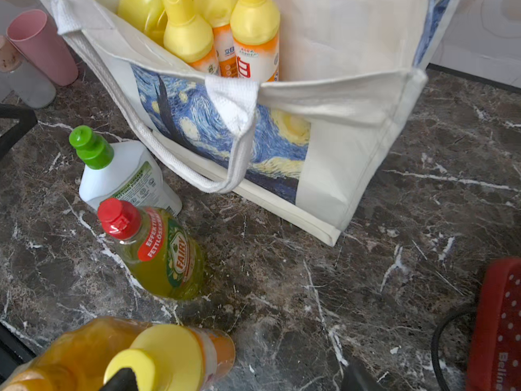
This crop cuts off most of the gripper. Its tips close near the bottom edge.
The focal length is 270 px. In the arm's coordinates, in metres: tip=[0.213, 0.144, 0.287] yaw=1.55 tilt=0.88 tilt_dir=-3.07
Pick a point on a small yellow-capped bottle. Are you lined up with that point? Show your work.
Small yellow-capped bottle: at (172, 371)
Spot straight below the gripper: (264, 360)
Error right in the image: about -0.049 m
Error up in the image: about -0.002 m
Image right, in the arm's axes = (cos(yaw), sin(yaw)) = (cos(1.55), sin(1.55)) = (0.021, 1.000)
Image up, in the arm's axes = (-sin(yaw), cos(yaw)) = (-1.000, 0.021)
Move = error right * image right + error up * image up = -0.049 * (0.021, 1.000) + (-0.002) * (-1.000, 0.021) = (0.001, -0.049) m
Target = tip + move = (0.213, 0.144) + (0.001, -0.049) = (0.214, 0.095) m
Length of the move = sqrt(0.001^2 + (-0.049)^2) = 0.049 m
Lined up (within 0.02 m)? 0.049 >= 0.02, so no
